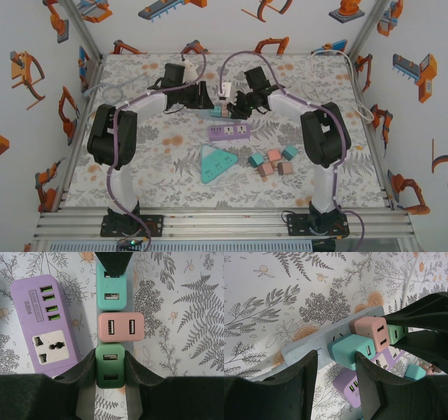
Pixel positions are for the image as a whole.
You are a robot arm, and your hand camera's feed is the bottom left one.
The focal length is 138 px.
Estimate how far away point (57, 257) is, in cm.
17.5
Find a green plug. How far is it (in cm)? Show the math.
Location: (110, 370)
Edge pixels: (110, 343), (110, 388)
Size in pixels = 388 − 343 = 45 px
Physical size ≈ 3.9 cm
Depth = focal length × physical size ÷ size in pixels = 138 × 3.9 ÷ 45 = 12.0 cm
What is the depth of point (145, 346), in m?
0.200
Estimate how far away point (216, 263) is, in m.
0.204
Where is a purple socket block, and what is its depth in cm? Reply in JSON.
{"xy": [45, 325], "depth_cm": 15.1}
